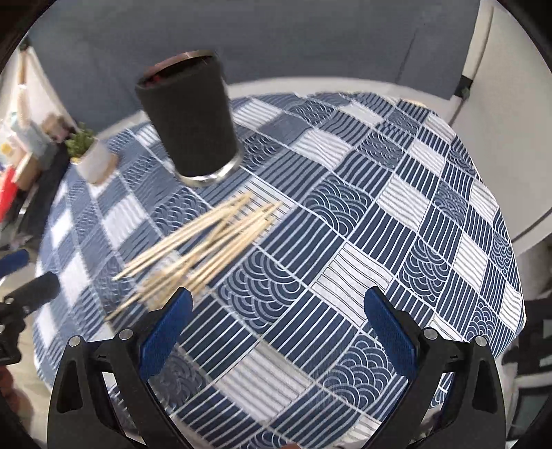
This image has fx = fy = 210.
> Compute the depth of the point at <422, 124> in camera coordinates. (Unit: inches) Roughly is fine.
Around 13 in.
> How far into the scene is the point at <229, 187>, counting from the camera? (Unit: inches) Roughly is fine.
Around 11 in.
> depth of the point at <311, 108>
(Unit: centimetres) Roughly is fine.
Around 35 cm.
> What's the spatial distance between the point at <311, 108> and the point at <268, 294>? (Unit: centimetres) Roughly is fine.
Around 34 cm.
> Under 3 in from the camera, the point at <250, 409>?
No.
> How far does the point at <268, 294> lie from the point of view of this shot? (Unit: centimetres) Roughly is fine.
Around 22 cm.
